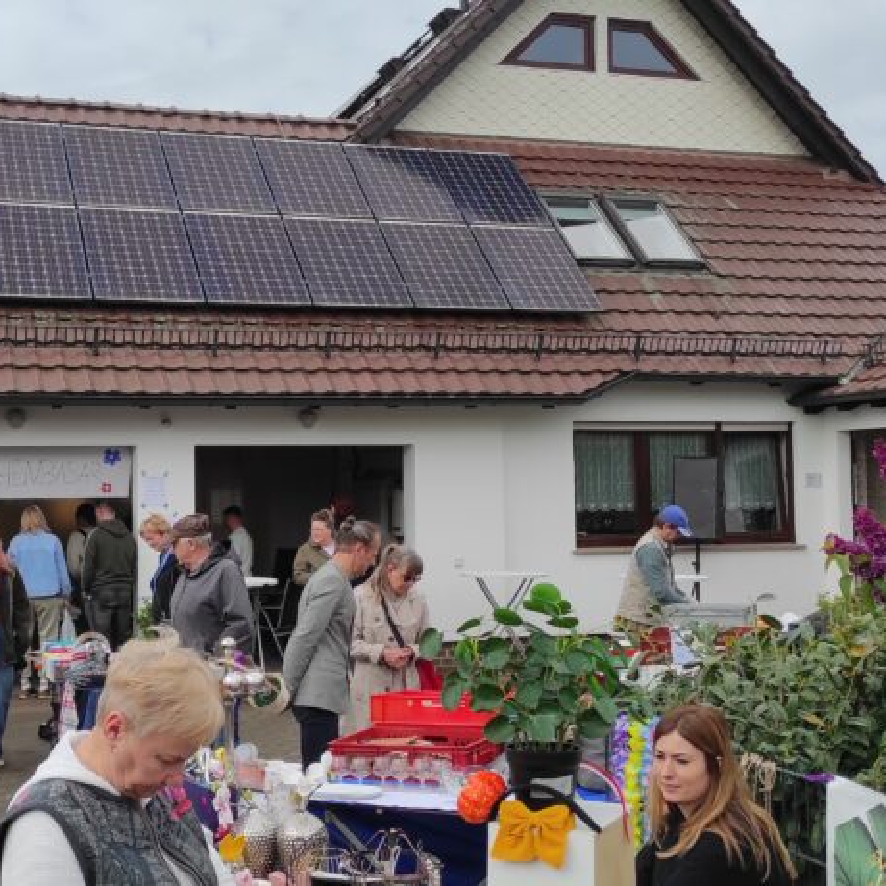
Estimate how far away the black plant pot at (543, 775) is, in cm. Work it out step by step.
Edges: (504, 756), (581, 756)
Physical size ≈ 26.4 cm
Size in pixels = 581 - 504 = 77 px
Focal length ≈ 1410 px
Depth = focal length · physical size / size in pixels = 1410 · 26.4 / 77 = 483.4 cm
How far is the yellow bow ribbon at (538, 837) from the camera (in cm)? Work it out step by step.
Edges: (496, 819), (574, 828)
Physical size ≈ 24.6 cm
Size in pixels = √((574 - 496)² + (828 - 819)²) = 79 px
Depth = focal length · physical size / size in pixels = 1410 · 24.6 / 79 = 439.1 cm
